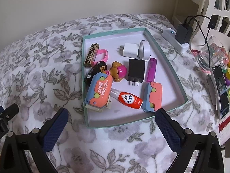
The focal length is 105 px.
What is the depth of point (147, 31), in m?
0.333
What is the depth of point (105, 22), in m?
0.434
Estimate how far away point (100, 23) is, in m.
0.431
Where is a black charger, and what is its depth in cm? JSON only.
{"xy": [136, 71], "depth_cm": 24.2}
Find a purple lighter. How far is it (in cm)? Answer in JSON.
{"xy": [151, 70], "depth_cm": 26.0}
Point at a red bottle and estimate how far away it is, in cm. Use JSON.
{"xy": [128, 98], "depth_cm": 21.4}
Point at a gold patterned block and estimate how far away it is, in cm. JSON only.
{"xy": [91, 55], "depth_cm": 26.8}
